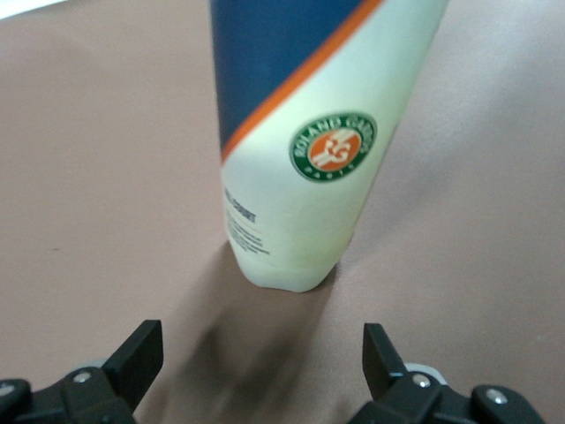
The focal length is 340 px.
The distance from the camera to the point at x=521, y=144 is 31cm.
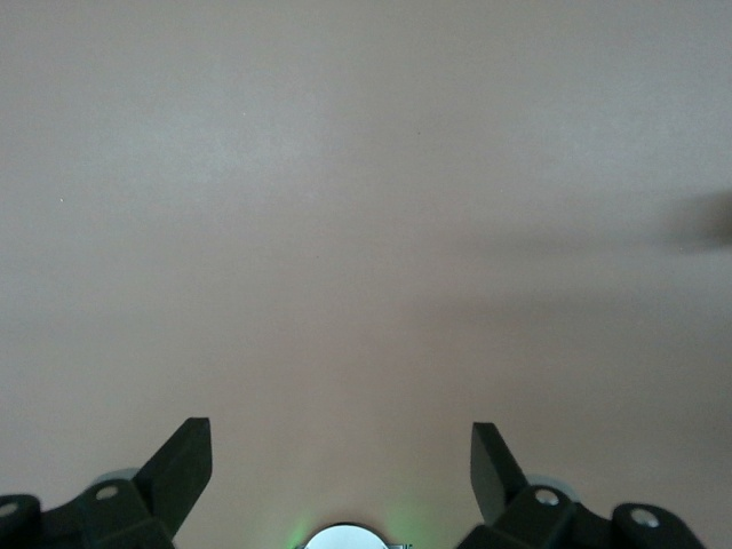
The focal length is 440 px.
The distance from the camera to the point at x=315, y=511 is 72cm.
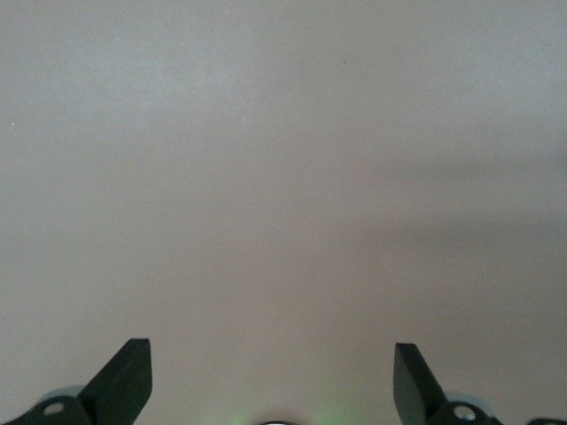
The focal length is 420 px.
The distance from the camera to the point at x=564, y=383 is 69cm.
